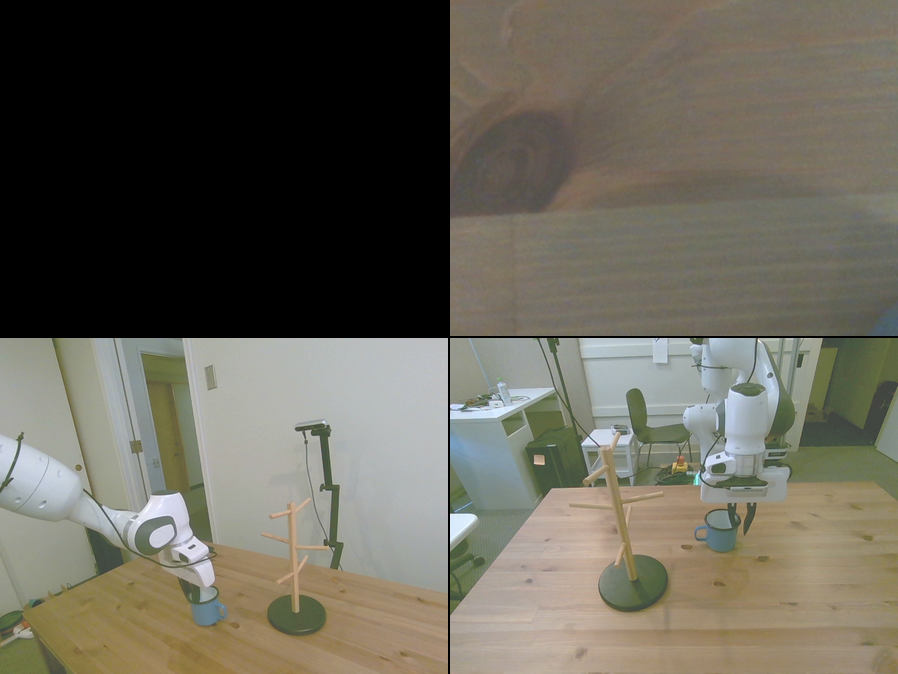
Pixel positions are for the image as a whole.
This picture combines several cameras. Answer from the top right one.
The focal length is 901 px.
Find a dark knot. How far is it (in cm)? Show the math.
Pixel: (507, 166)
Opposite edges: (457, 166), (566, 161)
Apparent size = √((566 − 457)² + (166 − 161)²) = 109 px
True size ≈ 2.2 cm
Depth = focal length × true size / apparent size = 901 × 2.2 / 109 = 18.2 cm
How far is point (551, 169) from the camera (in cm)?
18.0
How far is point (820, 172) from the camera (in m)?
0.18
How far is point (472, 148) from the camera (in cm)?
18.0
